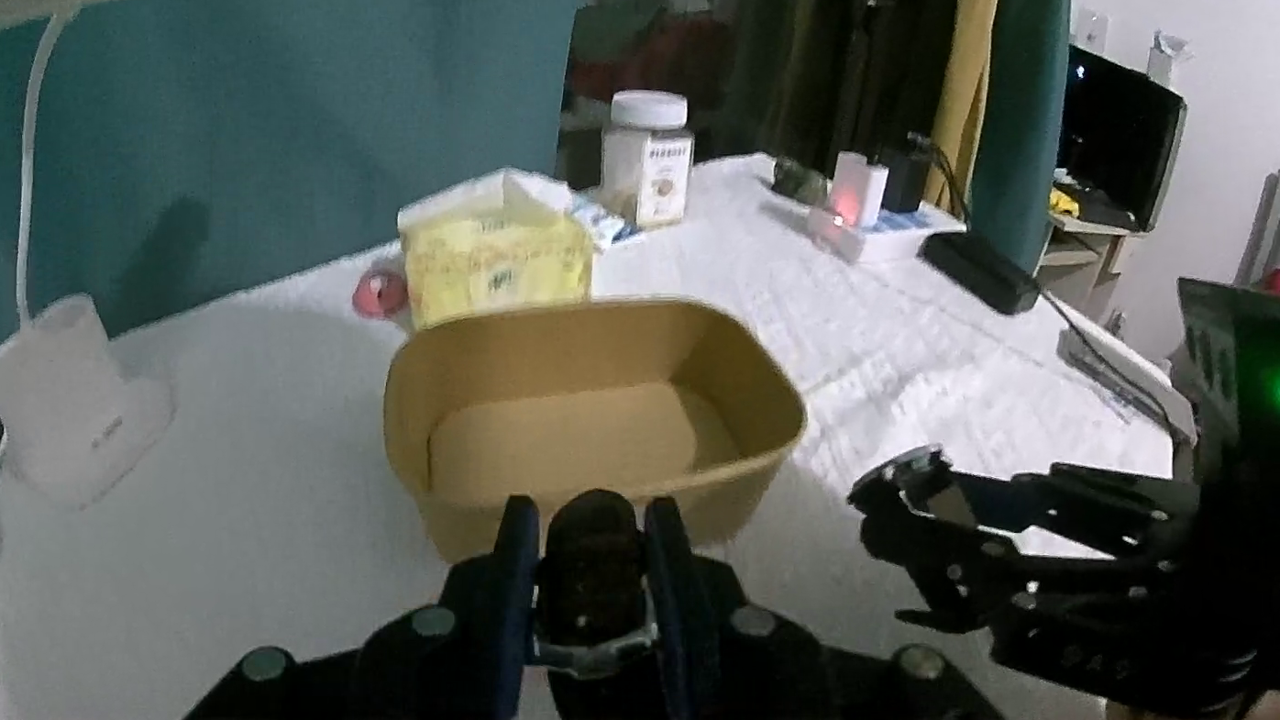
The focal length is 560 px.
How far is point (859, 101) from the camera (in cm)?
93.3
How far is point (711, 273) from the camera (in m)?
0.425
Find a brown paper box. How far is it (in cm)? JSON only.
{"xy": [593, 385], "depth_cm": 29.9}
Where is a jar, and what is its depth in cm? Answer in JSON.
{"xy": [648, 156], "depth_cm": 43.9}
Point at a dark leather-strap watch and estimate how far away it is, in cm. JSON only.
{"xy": [598, 614], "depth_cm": 9.8}
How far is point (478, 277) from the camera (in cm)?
33.6
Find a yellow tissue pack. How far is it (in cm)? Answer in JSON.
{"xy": [497, 266], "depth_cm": 33.7}
